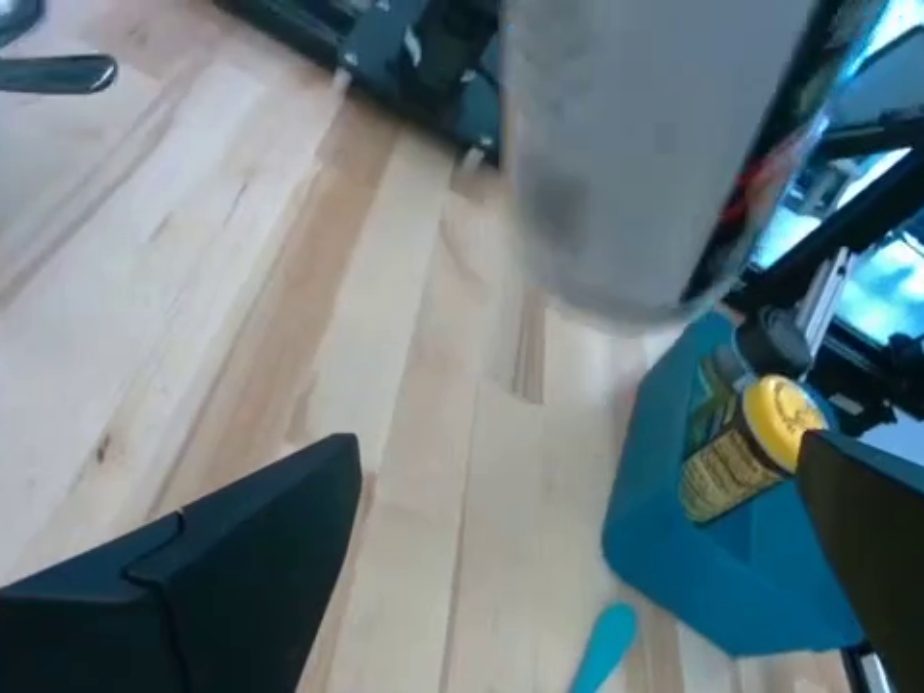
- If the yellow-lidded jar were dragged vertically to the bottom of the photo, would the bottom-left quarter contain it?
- No.
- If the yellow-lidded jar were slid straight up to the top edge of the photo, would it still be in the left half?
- No.
